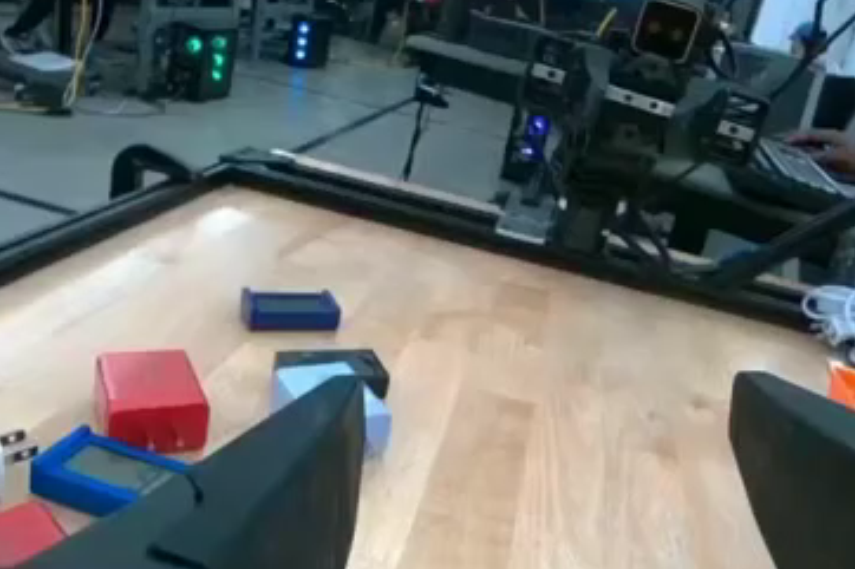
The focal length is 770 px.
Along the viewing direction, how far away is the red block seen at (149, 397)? The depth of the red block seen at (149, 397) is 36.6 centimeters.
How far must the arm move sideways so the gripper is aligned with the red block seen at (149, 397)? For the fingers to line up with the red block seen at (149, 397), the hand should shift 16.6 centimeters to the left.
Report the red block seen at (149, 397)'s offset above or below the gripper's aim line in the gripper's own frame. For the arm to point straight at the red block seen at (149, 397), its up/down shift in the gripper's own frame is 12.9 centimeters down.
